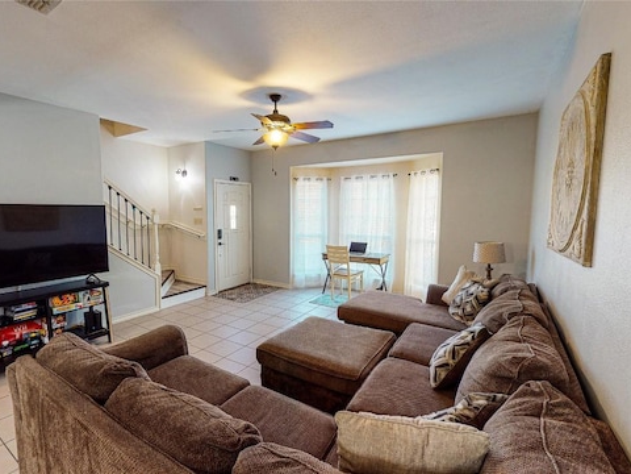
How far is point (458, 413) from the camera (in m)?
1.27
